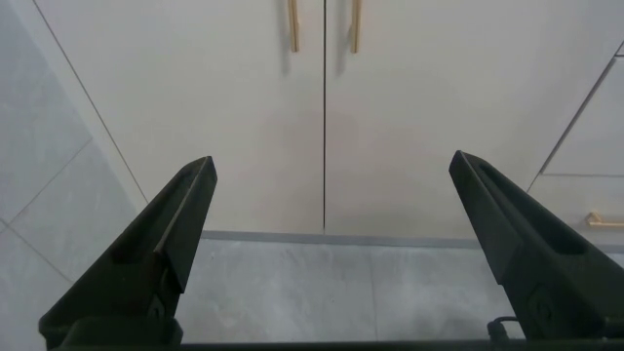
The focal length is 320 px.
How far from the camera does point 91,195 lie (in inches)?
22.61

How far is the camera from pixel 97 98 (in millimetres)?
521

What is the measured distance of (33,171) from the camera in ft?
1.542

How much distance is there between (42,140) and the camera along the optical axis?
482mm

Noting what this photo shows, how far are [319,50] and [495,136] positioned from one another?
31.9 centimetres

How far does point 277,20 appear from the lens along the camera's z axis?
0.415 metres

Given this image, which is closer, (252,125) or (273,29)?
(273,29)

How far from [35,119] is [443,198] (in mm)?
696

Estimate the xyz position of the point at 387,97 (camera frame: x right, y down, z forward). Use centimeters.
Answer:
(11.7, -12.4, 48.1)

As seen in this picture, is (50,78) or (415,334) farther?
(415,334)

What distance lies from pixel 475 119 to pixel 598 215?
14.91 inches

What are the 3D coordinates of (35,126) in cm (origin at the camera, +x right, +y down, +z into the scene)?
(-40.6, -7.9, 47.1)

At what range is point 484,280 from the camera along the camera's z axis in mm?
752

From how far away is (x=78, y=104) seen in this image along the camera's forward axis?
1.746 ft

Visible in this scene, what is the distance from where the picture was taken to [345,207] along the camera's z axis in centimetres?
66.5

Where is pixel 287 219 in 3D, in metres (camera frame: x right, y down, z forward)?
(-0.050, 0.088, 0.705)

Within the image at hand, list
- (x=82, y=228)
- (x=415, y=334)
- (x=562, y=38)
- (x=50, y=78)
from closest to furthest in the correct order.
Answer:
(x=562, y=38) < (x=50, y=78) < (x=82, y=228) < (x=415, y=334)

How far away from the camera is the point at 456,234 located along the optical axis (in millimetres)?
699

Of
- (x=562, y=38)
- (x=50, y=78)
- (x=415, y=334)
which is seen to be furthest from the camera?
(x=415, y=334)

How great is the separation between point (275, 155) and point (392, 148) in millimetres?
206

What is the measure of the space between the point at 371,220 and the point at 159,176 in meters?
0.445

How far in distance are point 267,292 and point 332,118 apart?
44.8 cm
